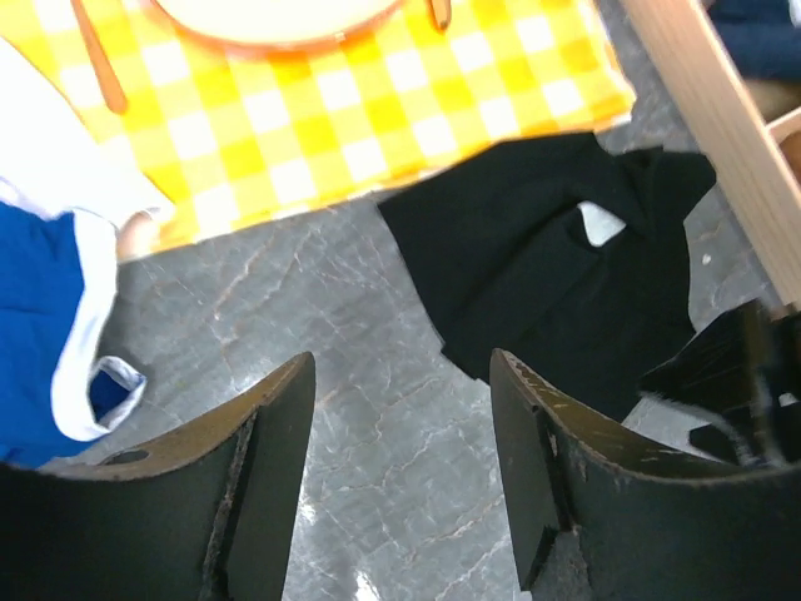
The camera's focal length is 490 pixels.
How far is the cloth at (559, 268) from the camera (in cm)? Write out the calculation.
Real size ≈ 21.7 cm
Opposite edges: (395, 238), (687, 292)
Size in pixels = √((687 − 395)² + (292 − 238)²) = 297 px
Depth = focal length × real size / size in pixels = 490 × 21.7 / 297 = 35.8 cm
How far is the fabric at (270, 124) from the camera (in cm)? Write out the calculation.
Real size ≈ 35.4 cm
Opposite edges: (86, 124), (612, 124)
Size in pixels = 612 − 86 = 526 px
Depth = focal length × real size / size in pixels = 490 × 35.4 / 526 = 33.0 cm
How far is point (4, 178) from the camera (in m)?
0.288
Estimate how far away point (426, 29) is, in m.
0.343
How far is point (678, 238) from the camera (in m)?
0.355
